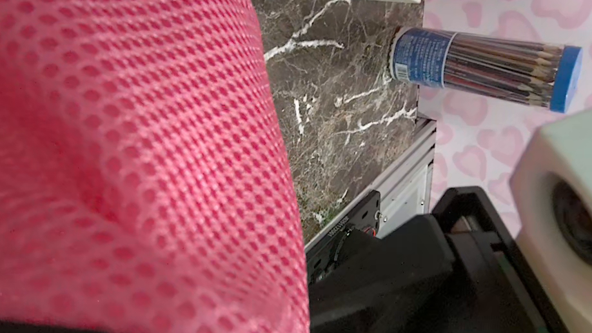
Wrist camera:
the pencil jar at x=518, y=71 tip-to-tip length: 8 inches
